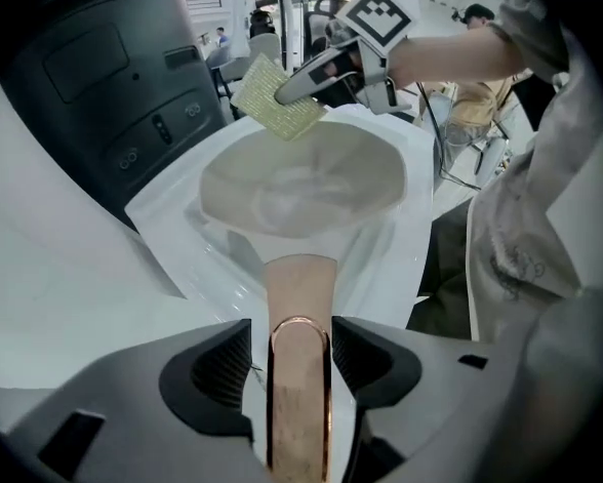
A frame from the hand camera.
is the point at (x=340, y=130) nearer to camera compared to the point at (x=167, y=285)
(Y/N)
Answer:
N
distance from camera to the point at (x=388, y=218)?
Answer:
around 8.4 inches
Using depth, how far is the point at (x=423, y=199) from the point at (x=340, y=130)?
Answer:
around 7.7 inches
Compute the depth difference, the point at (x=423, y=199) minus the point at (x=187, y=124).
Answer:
around -3.2 inches
